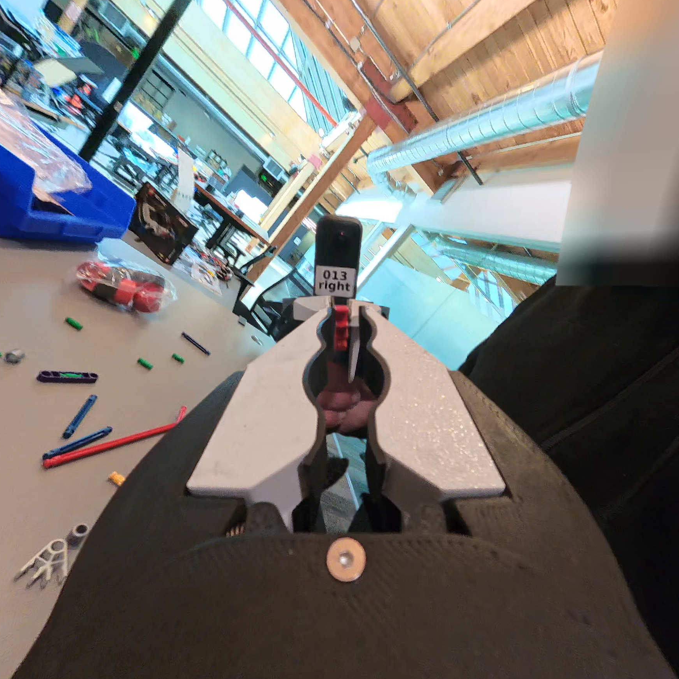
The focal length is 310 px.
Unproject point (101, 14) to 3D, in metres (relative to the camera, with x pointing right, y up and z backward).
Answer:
(-3.382, 4.627, -4.623)

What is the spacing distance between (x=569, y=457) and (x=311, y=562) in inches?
10.43

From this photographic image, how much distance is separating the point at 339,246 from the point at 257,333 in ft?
1.759

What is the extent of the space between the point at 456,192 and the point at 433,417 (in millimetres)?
4400

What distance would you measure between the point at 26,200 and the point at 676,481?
66.8cm

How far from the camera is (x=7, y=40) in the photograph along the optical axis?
2.210 meters

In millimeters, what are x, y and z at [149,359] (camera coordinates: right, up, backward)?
(-246, -26, -414)

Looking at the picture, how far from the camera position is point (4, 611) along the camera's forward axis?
165 millimetres

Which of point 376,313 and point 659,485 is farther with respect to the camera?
point 659,485

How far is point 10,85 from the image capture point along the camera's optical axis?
2.207m

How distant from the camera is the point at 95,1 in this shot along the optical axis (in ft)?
14.872

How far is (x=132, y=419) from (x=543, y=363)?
1.333 feet

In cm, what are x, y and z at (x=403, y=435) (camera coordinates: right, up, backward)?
(1.5, -2.3, -7.4)

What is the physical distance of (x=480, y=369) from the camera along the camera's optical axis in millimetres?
356

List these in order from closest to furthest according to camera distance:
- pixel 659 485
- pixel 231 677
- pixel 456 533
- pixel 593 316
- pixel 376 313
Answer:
pixel 231 677, pixel 456 533, pixel 376 313, pixel 659 485, pixel 593 316

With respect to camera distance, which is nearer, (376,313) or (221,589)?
(221,589)

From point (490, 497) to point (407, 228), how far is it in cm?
474.2

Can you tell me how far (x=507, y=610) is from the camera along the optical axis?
4.3 centimetres

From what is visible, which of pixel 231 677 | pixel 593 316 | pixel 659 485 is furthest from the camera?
pixel 593 316

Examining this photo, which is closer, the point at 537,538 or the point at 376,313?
the point at 537,538

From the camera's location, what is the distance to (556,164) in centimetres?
266.9

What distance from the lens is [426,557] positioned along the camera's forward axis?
0.049m

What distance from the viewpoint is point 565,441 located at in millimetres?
241
